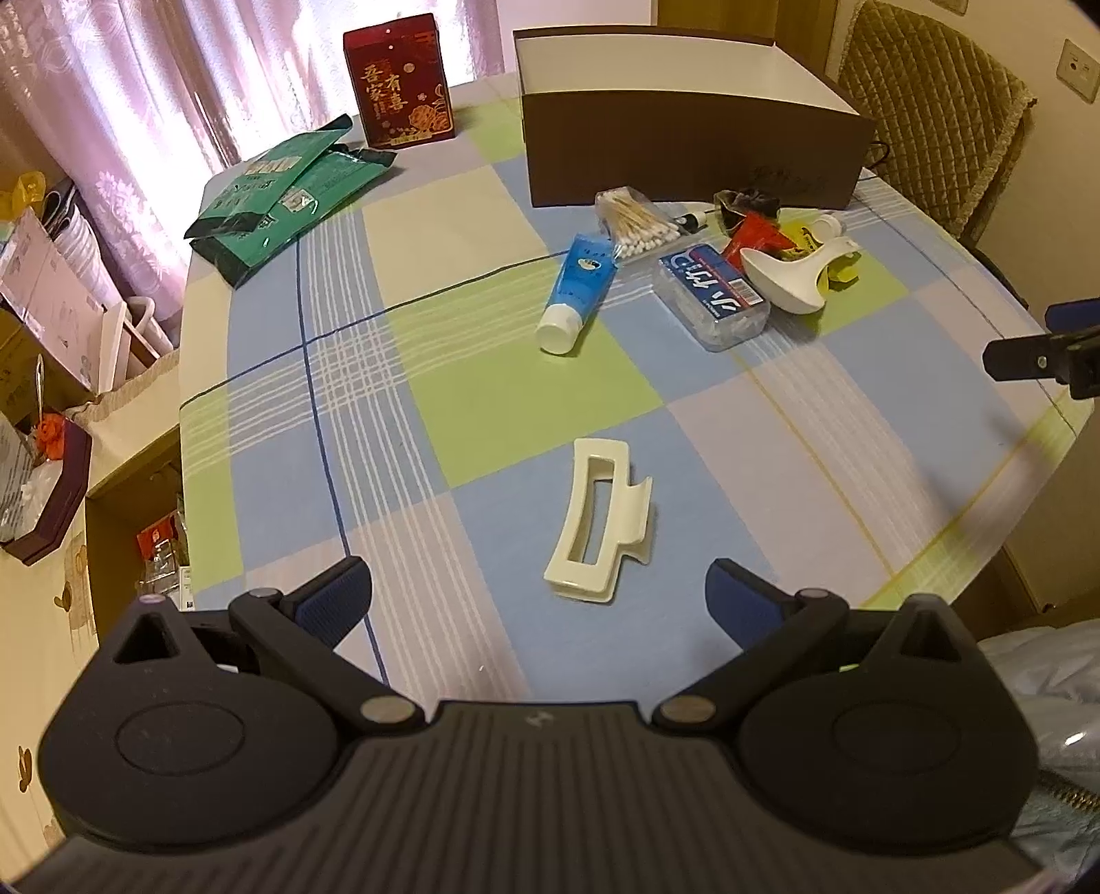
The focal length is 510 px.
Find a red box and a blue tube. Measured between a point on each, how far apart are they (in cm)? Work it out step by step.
Red box: pixel (395, 63), depth ≈ 43.4 cm
Blue tube: pixel (586, 274), depth ≈ 37.3 cm
Offset across the image ≈ 34.3 cm
Depth offset = 43.4 − 37.3 = 6.1 cm
Straight-line distance = √(offset across the image² + depth offset²) = √(34.3² + 6.1²) = 34.8 cm
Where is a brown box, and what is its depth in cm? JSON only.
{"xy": [678, 116], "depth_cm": 35.9}
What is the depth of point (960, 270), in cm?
38.3
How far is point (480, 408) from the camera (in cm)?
33.3
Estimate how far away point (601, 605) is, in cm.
26.0
